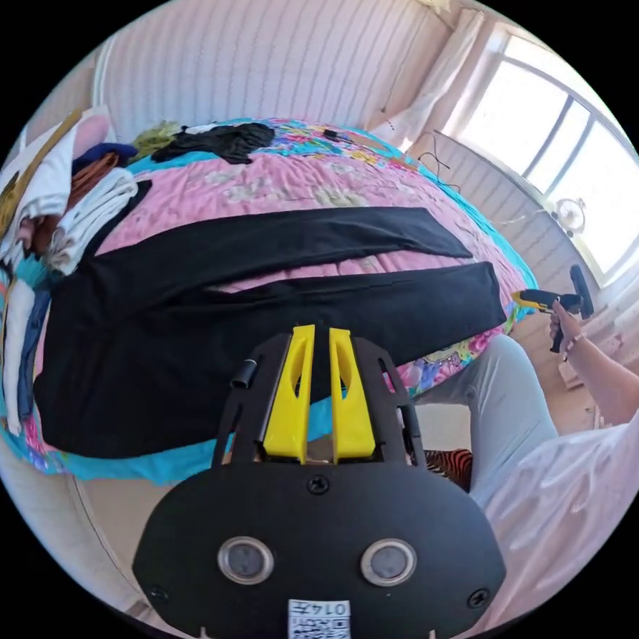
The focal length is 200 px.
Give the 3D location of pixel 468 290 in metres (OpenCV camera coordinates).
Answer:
(0.351, -0.071, 0.397)

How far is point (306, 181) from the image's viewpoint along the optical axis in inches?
19.76

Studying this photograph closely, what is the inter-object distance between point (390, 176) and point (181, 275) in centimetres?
83.8

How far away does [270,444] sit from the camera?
2.35 inches

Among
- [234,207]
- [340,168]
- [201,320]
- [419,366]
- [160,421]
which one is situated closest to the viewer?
[160,421]

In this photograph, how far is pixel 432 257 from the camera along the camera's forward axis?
425 millimetres

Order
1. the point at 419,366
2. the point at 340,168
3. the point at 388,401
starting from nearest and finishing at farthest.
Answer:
the point at 388,401 < the point at 419,366 < the point at 340,168

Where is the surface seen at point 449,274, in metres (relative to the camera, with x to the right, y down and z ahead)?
(0.303, -0.108, 0.407)

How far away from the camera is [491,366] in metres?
0.341

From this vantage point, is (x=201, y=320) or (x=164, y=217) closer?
(x=201, y=320)

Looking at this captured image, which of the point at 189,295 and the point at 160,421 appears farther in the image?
the point at 189,295

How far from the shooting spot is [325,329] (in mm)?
275

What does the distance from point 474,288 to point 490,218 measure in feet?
4.338

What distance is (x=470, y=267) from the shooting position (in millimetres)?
446

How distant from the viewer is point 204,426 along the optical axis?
192 millimetres

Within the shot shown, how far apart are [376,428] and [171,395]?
244 millimetres

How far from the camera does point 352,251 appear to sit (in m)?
0.369

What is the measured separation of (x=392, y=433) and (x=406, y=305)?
305 mm

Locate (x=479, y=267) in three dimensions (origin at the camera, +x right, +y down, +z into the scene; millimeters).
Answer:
(455, -153, 459)

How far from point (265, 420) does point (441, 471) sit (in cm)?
41.3

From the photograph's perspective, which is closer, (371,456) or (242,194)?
(371,456)

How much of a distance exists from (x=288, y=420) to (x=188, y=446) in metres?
0.222

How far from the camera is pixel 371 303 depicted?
317 mm
